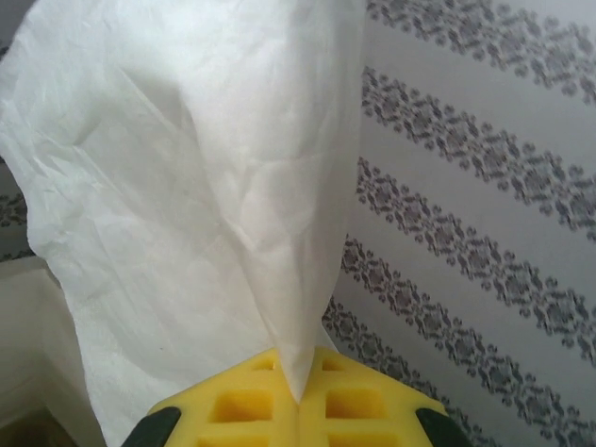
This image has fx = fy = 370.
Q: Quick one: the spot at pixel [133, 372] nearer the lens than the spot at pixel [496, 264]?
(a) Yes
(b) No
A: (a) Yes
Q: Depth-wise, the spot at pixel [510, 250] or the spot at pixel [131, 403]: which comes first?
(a) the spot at pixel [510, 250]
(b) the spot at pixel [131, 403]
A: (b) the spot at pixel [131, 403]
Q: From the camera, how far is the spot at pixel [550, 77]?
(a) 0.85 m
(b) 0.45 m
A: (b) 0.45 m
Q: For the log: distance between the spot at pixel [496, 264] and the spot at pixel [510, 250]?
(a) 0.03 m
(b) 0.05 m
(c) 0.09 m
(d) 0.17 m
A: (a) 0.03 m
Q: Work out how far the spot at pixel [441, 103] is from the spot at pixel [176, 356].
(a) 0.53 m
(b) 0.25 m
(c) 1.11 m
(d) 2.35 m
A: (a) 0.53 m
Q: Find the depth of the spot at pixel [176, 356].
(a) 0.14 m
(b) 0.05 m
(c) 0.07 m
(d) 0.10 m
A: (a) 0.14 m
